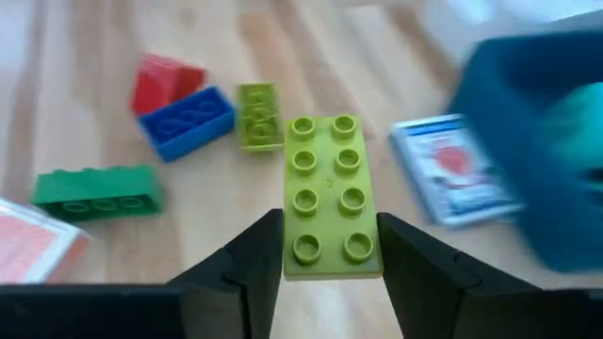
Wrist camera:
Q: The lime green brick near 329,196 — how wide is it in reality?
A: Approximately 1.3 inches.
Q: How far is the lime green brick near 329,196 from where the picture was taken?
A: Roughly 4.4 inches.
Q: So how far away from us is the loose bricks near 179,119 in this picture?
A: Looks like 9.1 inches.
